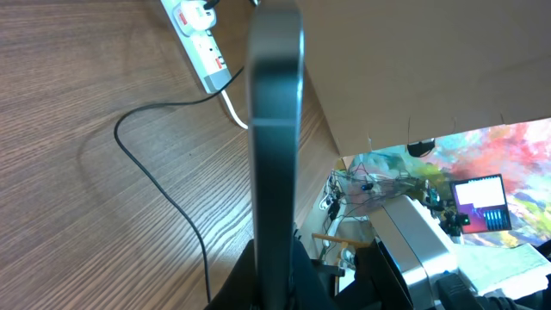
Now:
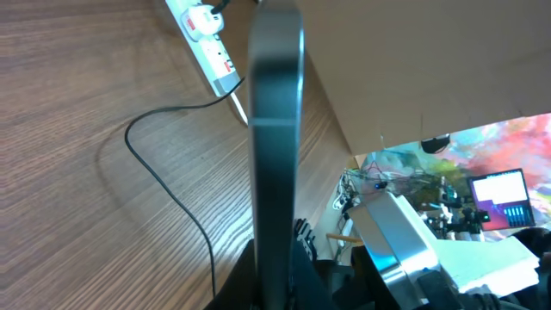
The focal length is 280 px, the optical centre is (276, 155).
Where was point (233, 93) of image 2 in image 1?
[224, 90]
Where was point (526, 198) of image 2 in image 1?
[504, 203]
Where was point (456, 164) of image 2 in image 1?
[440, 168]
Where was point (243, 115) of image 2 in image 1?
[233, 113]
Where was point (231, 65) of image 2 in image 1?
[222, 62]
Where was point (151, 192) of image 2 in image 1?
[137, 187]
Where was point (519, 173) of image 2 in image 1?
[498, 178]
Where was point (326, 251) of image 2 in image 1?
[312, 251]
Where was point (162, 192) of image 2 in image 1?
[148, 187]
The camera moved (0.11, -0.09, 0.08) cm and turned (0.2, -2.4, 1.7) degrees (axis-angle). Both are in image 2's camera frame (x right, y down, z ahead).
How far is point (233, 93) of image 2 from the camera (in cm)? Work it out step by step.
Same point in image 1: (224, 90)
Lens distortion: small
Without the rotation = (224, 90) rotated by (-0.2, 2.4, -1.7) degrees = (234, 93)
Parallax in x = 234 - 233 = 1 px, too small to triangulate
Depth by eye: about 53.8 cm
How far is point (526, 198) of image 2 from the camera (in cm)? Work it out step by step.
Same point in image 1: (504, 203)
Lens distortion: small
Without the rotation = (504, 203) rotated by (-0.2, 2.4, -1.7) degrees = (526, 199)
Parallax in y = 199 - 198 = 1 px, too small to triangulate
Depth by eye: about 196.5 cm
